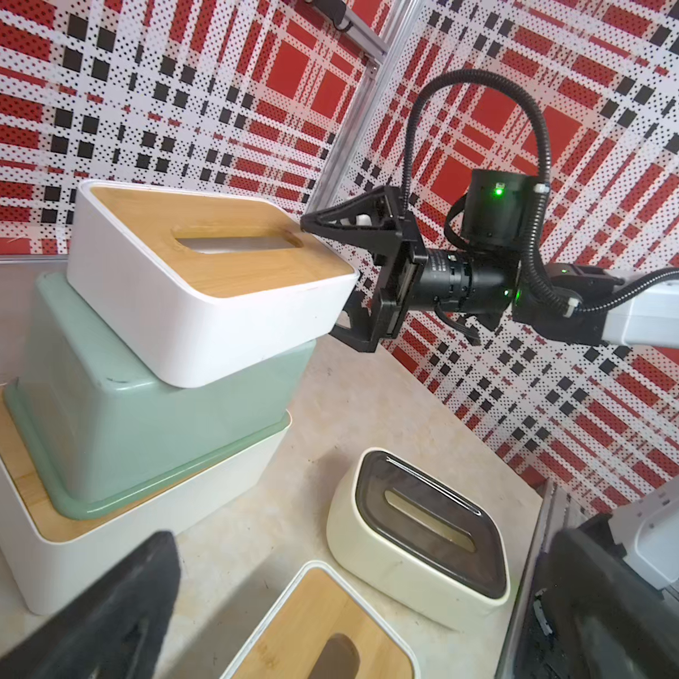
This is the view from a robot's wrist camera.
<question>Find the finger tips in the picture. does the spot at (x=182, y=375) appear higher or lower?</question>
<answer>Higher.</answer>
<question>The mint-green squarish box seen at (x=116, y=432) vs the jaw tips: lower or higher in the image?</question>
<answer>Higher.</answer>
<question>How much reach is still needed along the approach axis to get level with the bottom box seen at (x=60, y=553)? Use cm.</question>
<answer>~8.5 cm.</answer>
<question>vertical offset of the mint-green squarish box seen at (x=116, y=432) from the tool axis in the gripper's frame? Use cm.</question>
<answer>5.4 cm down.</answer>
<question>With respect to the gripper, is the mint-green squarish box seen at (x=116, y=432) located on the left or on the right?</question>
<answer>Left.</answer>
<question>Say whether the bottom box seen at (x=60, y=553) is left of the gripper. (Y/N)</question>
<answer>Y.</answer>
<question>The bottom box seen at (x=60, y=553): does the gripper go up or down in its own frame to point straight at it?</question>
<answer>Down.</answer>
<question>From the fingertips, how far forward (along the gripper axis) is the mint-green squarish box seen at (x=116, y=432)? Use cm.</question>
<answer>~10.6 cm.</answer>
